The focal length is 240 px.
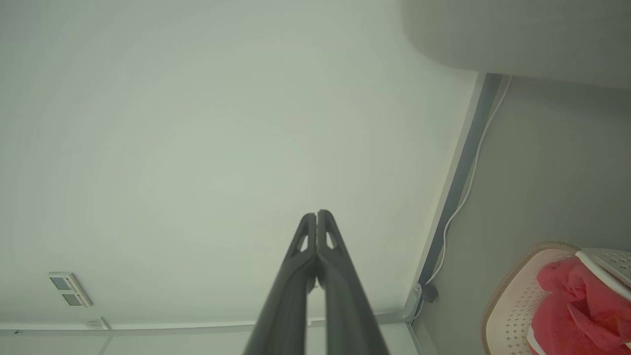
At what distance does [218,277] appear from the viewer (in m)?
0.857

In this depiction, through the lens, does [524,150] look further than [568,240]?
Yes

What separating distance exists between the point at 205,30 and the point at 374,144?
0.470 metres

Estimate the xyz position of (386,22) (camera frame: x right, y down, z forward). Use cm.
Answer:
(15.7, -38.0, 52.1)

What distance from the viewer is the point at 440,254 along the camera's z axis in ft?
2.876

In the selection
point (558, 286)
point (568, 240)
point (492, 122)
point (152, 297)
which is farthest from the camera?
point (152, 297)

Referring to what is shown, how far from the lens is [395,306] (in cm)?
103.6

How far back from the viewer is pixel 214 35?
1.664ft

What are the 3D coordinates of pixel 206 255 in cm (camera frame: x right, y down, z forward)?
(-36.0, 19.6, 80.6)

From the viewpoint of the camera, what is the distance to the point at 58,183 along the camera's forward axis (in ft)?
2.097

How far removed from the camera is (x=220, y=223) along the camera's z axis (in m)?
0.746

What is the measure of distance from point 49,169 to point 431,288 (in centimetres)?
126.4

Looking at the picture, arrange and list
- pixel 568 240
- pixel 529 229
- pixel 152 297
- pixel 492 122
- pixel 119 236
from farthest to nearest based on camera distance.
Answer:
pixel 152 297 → pixel 119 236 → pixel 492 122 → pixel 529 229 → pixel 568 240

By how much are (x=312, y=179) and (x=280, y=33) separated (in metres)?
0.359

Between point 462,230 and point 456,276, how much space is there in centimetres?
16.2

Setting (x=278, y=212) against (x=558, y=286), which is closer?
(x=558, y=286)

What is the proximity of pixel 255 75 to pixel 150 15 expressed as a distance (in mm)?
233

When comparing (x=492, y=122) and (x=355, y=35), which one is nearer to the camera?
(x=355, y=35)

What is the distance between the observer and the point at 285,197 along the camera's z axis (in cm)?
72.1

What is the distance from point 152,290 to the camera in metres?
0.864

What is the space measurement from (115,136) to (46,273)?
2.077 ft

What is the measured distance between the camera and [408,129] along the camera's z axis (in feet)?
2.130

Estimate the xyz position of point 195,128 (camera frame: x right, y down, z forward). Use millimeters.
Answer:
(-295, -169, 600)
